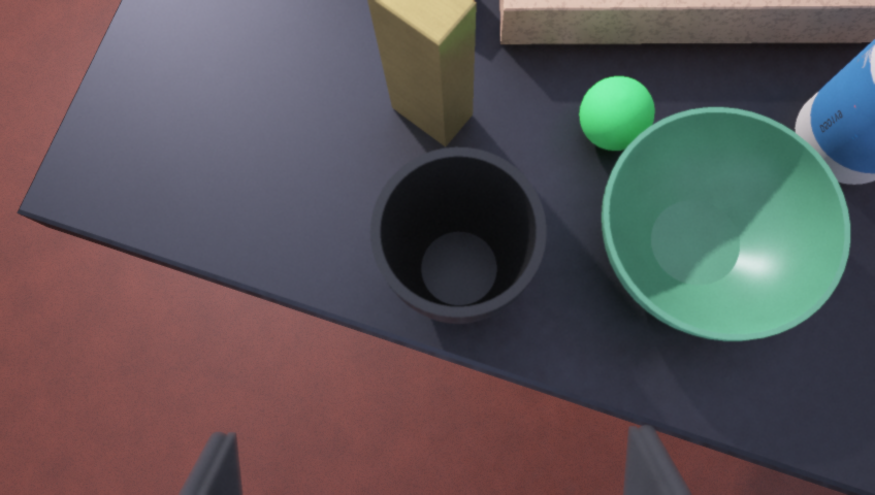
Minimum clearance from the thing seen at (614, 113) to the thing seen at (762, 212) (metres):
0.006 metres
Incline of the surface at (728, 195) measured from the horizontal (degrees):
34°
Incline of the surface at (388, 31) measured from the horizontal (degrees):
90°
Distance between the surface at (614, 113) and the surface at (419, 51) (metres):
0.096 metres
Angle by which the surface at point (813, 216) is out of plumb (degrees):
25°
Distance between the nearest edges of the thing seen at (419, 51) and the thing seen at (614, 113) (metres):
0.050 metres
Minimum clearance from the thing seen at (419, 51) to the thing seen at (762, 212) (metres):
0.072 metres
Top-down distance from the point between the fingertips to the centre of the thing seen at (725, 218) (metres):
0.144 metres
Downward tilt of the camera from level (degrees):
76°
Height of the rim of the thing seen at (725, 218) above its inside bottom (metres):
0.038 metres
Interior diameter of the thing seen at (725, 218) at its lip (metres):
0.094 metres
